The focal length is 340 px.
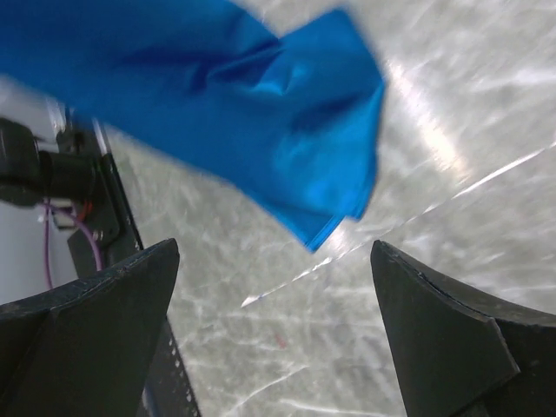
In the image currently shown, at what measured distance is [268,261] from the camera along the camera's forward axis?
0.34 metres

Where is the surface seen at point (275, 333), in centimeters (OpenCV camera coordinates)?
(-0.9, 12.4, 33.4)

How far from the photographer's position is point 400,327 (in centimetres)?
11.2

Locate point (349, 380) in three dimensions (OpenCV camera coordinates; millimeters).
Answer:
(57, 153, 299)

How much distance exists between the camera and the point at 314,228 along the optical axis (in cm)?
32.1

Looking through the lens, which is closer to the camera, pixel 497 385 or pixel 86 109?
pixel 497 385

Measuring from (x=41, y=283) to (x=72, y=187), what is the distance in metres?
0.19

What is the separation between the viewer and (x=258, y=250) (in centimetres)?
34.8

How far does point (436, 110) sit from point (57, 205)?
0.50 m

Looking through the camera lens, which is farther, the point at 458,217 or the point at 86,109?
the point at 458,217

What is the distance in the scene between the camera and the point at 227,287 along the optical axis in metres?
0.36

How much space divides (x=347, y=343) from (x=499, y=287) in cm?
13.1

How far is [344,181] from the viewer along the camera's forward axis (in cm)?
30.9

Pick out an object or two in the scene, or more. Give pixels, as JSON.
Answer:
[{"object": "napkin", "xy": [226, 95]}]

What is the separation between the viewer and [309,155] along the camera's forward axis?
322 mm

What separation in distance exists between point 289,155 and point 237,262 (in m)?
0.12

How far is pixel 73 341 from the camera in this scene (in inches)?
3.05

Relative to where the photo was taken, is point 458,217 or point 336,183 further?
point 336,183
